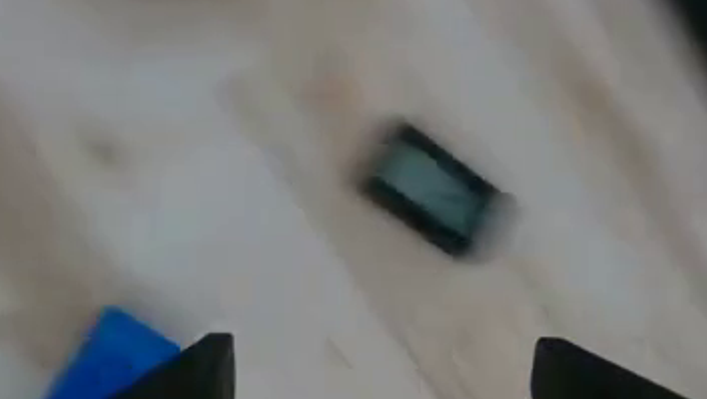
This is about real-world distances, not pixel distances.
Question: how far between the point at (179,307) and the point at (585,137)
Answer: 0.222 m

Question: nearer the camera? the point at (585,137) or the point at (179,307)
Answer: It looks like the point at (179,307) is nearer.

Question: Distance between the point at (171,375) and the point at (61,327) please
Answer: Around 0.163 m, point to point.

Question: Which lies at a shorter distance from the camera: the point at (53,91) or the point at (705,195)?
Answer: The point at (53,91) is nearer the lens.

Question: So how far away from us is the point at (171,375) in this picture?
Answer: Roughly 0.084 m.

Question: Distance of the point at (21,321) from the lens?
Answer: The depth is 0.220 m.

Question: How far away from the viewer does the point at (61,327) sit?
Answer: About 0.225 m.

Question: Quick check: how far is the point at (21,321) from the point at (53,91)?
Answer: I'd say 0.085 m.

